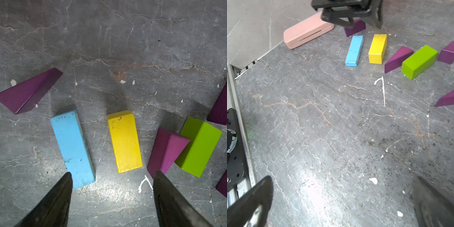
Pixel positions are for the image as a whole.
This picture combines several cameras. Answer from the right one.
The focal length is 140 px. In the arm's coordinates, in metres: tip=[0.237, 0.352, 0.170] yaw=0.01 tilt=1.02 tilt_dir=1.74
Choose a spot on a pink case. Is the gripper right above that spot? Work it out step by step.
Pink case: pixel (307, 31)
Where the gripper would land: (369, 187)
Offset right in the picture ≈ -0.150 m
Offset up in the picture ≈ 0.379 m
Picture right, in the arm's axes = (cos(yaw), sin(yaw)) = (cos(0.01), sin(0.01)) = (1.000, 0.010)
Picture up, in the arm's axes = (-sin(yaw), cos(yaw)) = (-0.010, 1.000)
Move = offset right × picture right + offset up × picture up = -0.150 × (1.000, 0.010) + 0.379 × (-0.010, 1.000) = (-0.154, 0.378) m
Target = tip + move = (0.237, 0.352) + (-0.154, 0.378) = (0.083, 0.730) m
Length of the move = √((-0.154)² + 0.378²) = 0.408 m
Lined up (within 0.02 m)? 0.408 ≥ 0.02, so no
